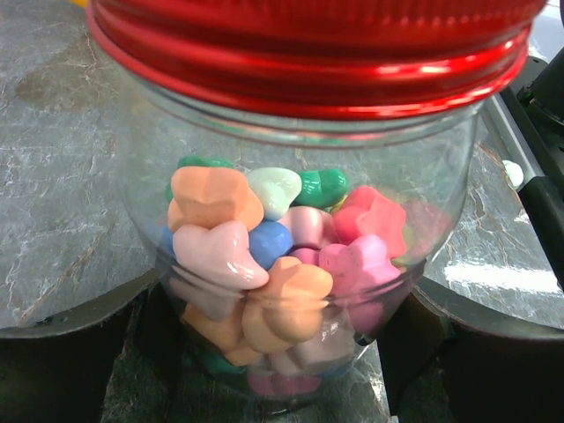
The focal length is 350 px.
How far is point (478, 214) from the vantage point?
0.690 feet

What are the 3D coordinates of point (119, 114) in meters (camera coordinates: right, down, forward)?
(-0.096, -0.057, 0.197)

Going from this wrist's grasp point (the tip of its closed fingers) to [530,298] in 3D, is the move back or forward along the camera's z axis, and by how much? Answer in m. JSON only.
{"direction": "forward", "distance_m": 0.031}

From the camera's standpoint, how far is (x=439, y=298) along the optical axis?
9.0 centimetres

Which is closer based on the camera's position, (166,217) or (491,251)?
(166,217)

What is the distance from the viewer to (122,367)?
3.14 inches

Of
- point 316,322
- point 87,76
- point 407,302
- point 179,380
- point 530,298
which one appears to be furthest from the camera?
point 87,76

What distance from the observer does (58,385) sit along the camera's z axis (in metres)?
0.059

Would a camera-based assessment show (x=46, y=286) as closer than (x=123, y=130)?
Yes

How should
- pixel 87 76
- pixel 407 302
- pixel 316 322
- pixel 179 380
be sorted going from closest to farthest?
pixel 316 322 < pixel 407 302 < pixel 179 380 < pixel 87 76

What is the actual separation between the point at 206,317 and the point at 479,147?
0.245 meters

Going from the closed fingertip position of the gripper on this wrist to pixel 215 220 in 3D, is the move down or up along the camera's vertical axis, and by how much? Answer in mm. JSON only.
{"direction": "up", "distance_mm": 17}

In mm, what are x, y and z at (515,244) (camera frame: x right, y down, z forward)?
(135, 19, 202)

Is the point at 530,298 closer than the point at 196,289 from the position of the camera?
No

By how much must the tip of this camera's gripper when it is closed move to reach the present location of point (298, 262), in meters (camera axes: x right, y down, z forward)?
(0.004, -0.007, -0.070)

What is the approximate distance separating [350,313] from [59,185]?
0.505ft

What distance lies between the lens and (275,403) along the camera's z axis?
0.419ft

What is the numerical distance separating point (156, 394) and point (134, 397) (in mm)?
16

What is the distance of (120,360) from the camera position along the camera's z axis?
79 millimetres

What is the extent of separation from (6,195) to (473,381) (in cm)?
19.2

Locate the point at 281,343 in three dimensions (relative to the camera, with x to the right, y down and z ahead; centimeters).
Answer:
(-0.1, 2.9, 7.8)

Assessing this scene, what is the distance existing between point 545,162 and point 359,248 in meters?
0.251

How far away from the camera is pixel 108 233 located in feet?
0.509

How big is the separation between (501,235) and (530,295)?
37mm

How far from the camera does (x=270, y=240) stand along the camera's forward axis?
3.20 inches

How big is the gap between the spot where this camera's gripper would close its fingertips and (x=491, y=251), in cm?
12.6

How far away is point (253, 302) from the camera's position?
7.6cm
